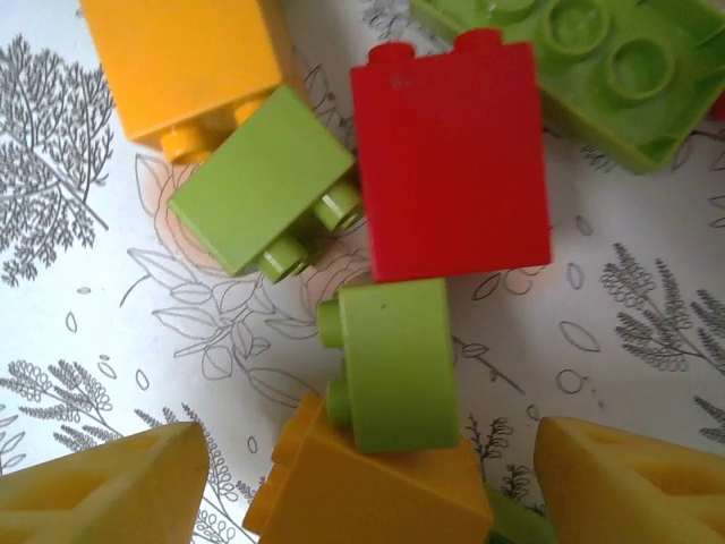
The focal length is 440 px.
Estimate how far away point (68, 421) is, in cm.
12.1
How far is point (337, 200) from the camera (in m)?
0.081
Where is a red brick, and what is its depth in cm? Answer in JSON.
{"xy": [453, 170], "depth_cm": 7.6}
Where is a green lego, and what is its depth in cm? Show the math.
Pixel: (399, 365)
Endpoints: (380, 284), (395, 451)
Apparent size = √((395 - 380)² + (451 - 284)²) = 168 px
True size ≈ 3.1 cm
Depth = focal length · true size / apparent size = 440 · 3.1 / 168 = 8.1 cm
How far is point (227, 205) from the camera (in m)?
0.081
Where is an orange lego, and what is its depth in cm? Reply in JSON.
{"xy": [374, 503], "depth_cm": 8.2}
